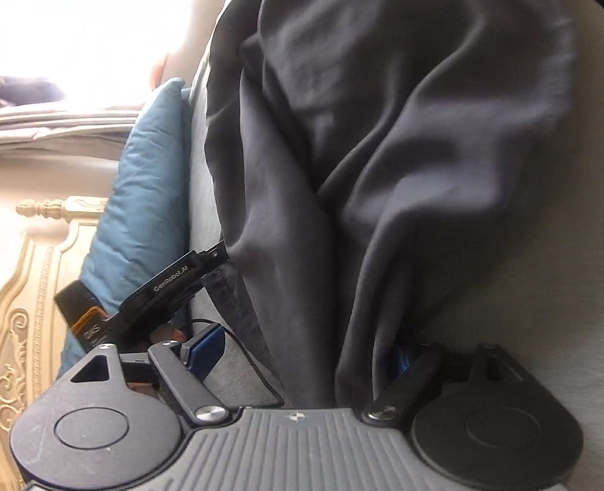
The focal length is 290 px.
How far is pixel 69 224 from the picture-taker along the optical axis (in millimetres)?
1020

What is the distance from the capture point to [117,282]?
1.424 feet

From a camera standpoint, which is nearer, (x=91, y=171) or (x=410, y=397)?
(x=410, y=397)

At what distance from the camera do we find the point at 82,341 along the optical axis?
179mm

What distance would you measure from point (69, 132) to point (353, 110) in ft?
5.17

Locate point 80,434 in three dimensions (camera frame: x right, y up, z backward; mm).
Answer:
(-48, -40, -39)

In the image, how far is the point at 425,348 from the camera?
0.09m

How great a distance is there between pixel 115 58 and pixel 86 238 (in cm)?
119.8

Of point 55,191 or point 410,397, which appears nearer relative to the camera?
point 410,397

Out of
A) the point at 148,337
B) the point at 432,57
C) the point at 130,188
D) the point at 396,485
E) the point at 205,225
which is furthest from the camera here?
the point at 130,188

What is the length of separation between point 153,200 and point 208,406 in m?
0.54

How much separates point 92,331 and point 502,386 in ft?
0.85

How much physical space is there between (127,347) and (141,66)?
1.59 m

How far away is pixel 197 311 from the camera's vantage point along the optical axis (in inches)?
17.31

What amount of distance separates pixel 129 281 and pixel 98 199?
0.98 meters

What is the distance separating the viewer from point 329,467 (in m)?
0.04

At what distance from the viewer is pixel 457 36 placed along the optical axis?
7.8 cm

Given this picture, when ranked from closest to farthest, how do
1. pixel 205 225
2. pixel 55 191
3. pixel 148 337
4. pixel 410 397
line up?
pixel 410 397
pixel 148 337
pixel 205 225
pixel 55 191

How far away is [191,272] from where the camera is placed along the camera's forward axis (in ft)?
0.70

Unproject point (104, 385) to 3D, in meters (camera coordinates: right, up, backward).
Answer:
(-0.053, -0.037, -0.058)

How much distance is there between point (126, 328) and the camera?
19.7cm

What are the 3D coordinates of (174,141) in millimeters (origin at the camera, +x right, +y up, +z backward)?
(-289, 242, -595)

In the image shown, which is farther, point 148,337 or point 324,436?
point 148,337
